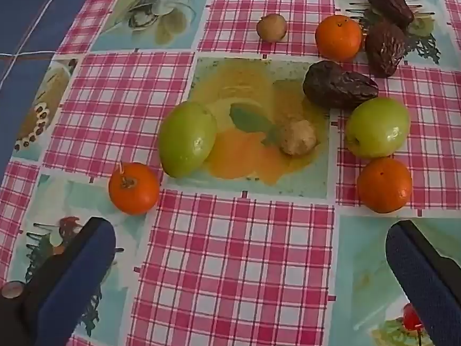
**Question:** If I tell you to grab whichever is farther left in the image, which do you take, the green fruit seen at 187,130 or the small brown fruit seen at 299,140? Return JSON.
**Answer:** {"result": "the green fruit"}

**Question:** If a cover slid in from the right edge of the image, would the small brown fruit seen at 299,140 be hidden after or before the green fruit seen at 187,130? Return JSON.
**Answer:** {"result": "before"}

